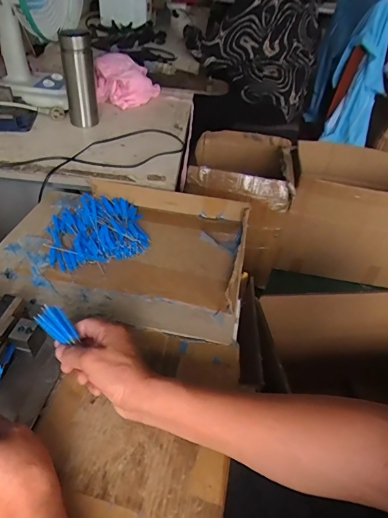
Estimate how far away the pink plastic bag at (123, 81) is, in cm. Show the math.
Opposite edges: (95, 87), (160, 87)
Actual size ≈ 18.6 cm
Size in pixels = 160 − 95 = 65 px
Focal length ≈ 380 px
Depth = focal length × actual size / size in pixels = 380 × 18.6 / 65 = 108.7 cm
